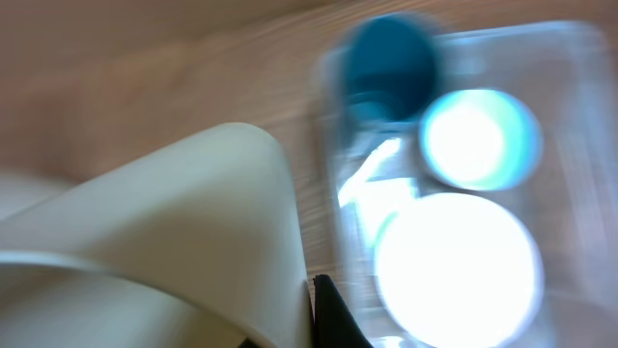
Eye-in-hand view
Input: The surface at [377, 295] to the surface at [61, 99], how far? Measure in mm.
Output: 545 mm
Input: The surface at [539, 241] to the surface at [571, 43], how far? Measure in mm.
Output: 292 mm
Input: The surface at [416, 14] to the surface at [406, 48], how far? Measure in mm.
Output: 247 mm
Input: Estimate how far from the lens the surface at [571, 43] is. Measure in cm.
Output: It's roughly 45 cm from the lens.
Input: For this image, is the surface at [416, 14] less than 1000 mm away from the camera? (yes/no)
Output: yes
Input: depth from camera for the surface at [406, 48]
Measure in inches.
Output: About 11 in.
